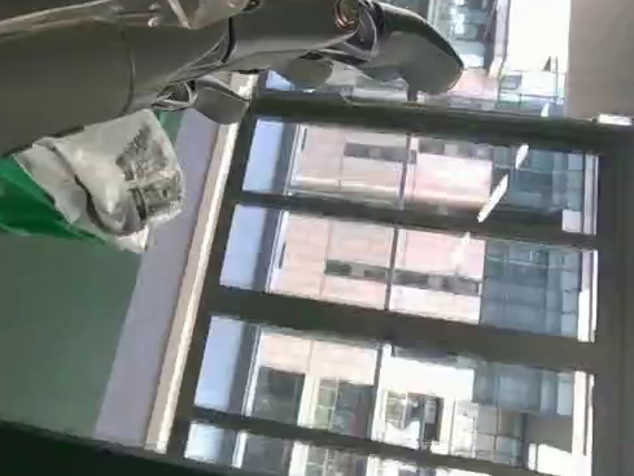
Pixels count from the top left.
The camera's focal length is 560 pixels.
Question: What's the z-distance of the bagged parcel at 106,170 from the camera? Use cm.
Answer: ~32.9 centimeters.

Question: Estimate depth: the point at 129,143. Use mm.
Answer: ~332 millimeters.

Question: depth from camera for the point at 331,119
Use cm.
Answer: ~215.4 centimeters.

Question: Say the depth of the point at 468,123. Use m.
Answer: ~2.018 meters.

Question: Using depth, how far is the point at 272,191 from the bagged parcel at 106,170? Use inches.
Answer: ~71.2 inches.

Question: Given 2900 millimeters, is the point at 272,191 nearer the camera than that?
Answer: Yes.

